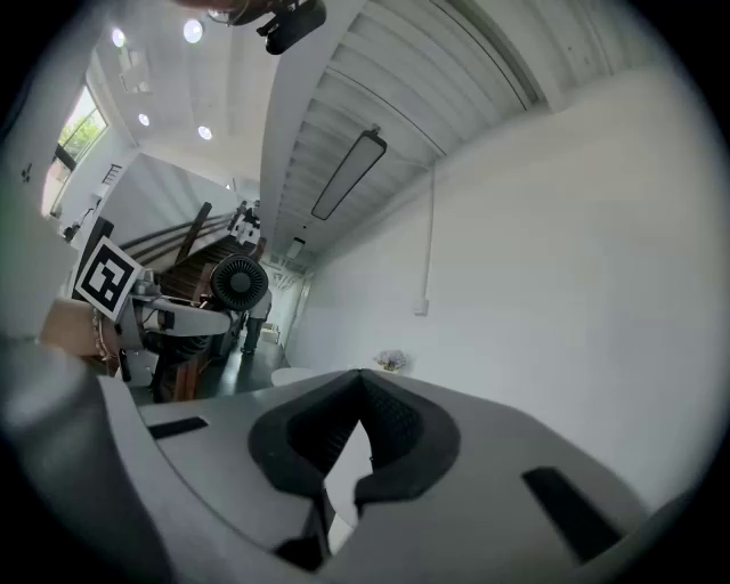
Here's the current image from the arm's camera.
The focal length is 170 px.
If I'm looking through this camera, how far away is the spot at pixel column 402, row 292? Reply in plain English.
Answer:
From the lens, the spot at pixel column 402, row 292 is about 1226 millimetres away.
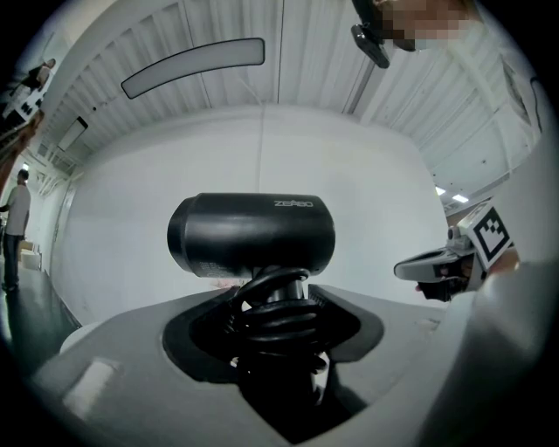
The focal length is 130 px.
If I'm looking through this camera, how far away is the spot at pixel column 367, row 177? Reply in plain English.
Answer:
From the lens, the spot at pixel column 367, row 177 is about 857 millimetres away.
